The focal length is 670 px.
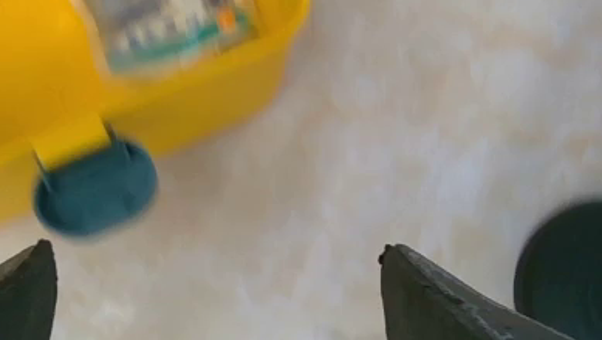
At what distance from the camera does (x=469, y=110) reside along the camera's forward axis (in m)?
0.39

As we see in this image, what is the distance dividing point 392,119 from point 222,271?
12.8cm

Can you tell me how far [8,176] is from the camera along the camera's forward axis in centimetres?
26.3

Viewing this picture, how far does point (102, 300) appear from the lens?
0.35 metres

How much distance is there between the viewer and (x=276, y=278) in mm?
364

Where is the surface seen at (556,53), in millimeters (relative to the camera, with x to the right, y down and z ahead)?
(146, -68, 401)

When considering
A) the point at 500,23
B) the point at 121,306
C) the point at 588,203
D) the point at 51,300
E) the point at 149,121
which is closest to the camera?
the point at 51,300

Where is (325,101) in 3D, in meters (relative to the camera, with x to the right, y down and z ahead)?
(0.013, -0.039, 0.384)

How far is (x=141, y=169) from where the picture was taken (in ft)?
0.83

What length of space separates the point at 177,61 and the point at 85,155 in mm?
88

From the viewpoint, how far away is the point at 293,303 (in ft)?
1.19

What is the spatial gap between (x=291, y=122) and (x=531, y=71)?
142 mm

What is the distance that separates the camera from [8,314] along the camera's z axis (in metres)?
0.11

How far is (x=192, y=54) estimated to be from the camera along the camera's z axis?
0.32 metres

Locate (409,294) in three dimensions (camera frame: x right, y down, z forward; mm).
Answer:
(20, 23, 129)

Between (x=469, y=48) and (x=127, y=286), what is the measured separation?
9.30 inches

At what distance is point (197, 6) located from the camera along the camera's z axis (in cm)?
32.6

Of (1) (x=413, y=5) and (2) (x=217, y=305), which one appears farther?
(1) (x=413, y=5)

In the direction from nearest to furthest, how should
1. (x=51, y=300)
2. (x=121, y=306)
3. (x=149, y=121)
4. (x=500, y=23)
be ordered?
(x=51, y=300) < (x=149, y=121) < (x=121, y=306) < (x=500, y=23)

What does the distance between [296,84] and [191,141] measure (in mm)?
71

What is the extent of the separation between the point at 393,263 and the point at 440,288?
0.03 meters

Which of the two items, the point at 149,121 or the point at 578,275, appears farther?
the point at 578,275
